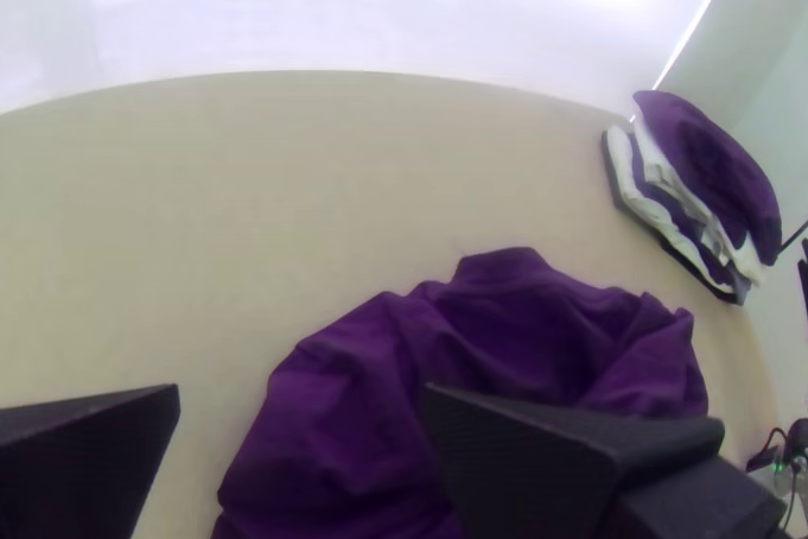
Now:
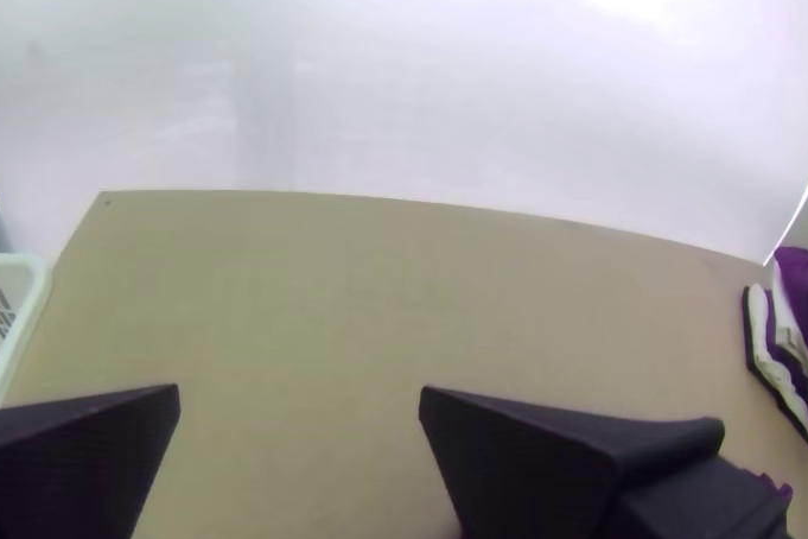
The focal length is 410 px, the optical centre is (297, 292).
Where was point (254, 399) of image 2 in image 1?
[42, 302]
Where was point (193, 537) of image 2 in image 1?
hidden
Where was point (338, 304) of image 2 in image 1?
[118, 188]
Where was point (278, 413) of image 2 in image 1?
[65, 311]
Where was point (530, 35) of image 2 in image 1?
out of view
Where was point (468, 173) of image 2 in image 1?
[269, 44]
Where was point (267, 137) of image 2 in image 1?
[57, 49]
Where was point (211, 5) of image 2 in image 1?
out of view
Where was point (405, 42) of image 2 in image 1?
out of view
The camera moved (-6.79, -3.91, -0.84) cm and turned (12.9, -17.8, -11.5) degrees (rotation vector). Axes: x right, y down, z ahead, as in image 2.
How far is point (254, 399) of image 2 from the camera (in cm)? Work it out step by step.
In image 1: (42, 302)
Lens distortion: too large to triangulate
Estimated depth ≈ 29.4 cm
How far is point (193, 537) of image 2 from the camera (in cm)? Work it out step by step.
In image 1: hidden, so can't triangulate
Estimated depth ≈ 22.5 cm
